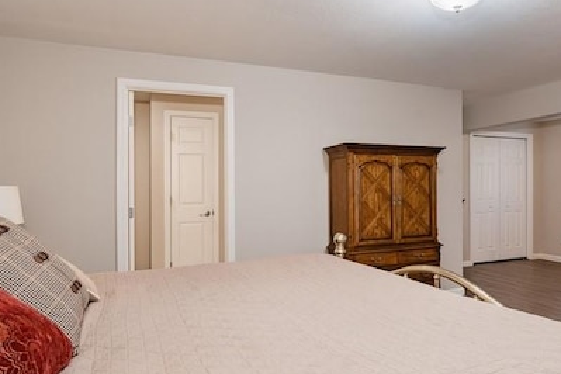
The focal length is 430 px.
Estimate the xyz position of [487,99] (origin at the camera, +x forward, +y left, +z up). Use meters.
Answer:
(5.26, -2.65, 1.12)

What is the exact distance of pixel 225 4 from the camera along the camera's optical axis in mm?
2740

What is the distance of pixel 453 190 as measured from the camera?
4728mm

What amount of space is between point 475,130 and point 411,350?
17.3ft

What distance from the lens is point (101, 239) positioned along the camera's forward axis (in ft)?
11.8

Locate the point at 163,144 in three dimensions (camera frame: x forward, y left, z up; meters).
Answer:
(5.32, 1.35, 0.50)

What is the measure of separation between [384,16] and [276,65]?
4.60ft

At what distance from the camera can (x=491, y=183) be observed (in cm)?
664

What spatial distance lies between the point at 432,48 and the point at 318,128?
1.30 m

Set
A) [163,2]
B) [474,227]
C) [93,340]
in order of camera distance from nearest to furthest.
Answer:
[93,340] < [163,2] < [474,227]

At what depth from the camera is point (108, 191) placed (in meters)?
3.63

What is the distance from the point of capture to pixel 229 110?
3921mm

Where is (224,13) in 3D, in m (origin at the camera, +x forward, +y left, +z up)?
(2.86, 0.34, 1.10)

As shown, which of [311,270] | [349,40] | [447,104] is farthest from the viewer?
[447,104]

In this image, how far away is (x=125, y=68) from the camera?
12.1 ft

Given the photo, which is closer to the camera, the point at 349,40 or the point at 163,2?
the point at 163,2

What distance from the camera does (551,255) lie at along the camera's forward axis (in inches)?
260

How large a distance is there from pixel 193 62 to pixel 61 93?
3.39 ft

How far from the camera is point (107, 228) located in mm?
3620

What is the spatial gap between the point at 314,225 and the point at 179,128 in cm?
223

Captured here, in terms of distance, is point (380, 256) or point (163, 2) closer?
point (163, 2)

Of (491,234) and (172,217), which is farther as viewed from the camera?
(491,234)

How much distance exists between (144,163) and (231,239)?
2149 mm
